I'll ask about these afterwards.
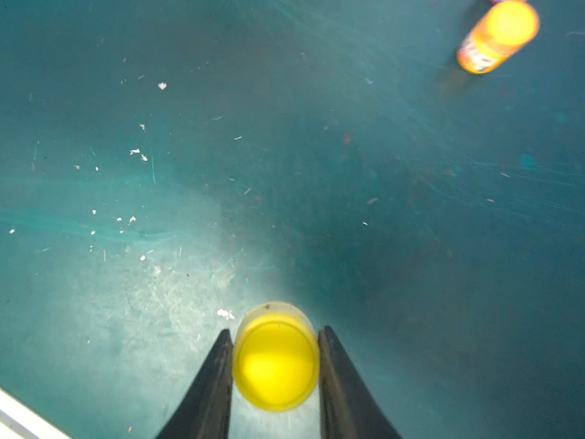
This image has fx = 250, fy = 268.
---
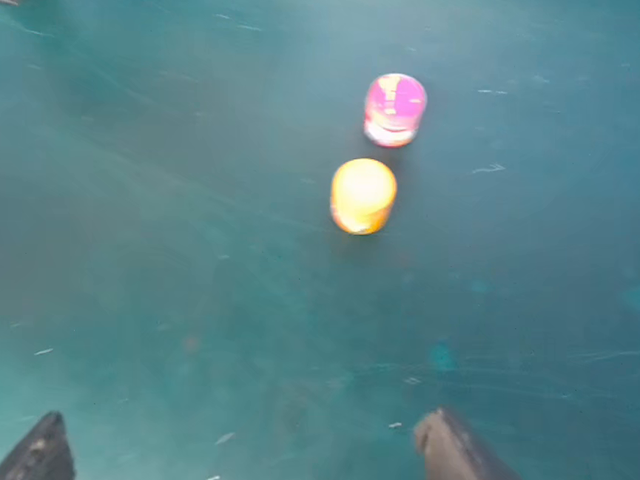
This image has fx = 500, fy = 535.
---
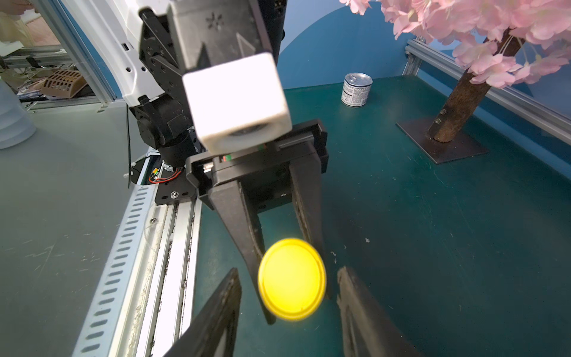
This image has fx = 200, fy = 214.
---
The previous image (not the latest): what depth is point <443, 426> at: ~0.098m
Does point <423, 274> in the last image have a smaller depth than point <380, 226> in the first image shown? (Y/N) N
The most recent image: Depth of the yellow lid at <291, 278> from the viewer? ~0.095m
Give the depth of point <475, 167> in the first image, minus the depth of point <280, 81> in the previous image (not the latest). -0.166m
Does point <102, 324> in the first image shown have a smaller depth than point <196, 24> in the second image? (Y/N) Y
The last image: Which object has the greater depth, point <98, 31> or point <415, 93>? point <415, 93>
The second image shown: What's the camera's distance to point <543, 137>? ~0.369m
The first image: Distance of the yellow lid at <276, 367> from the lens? ~0.088m
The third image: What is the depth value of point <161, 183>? ~0.392m
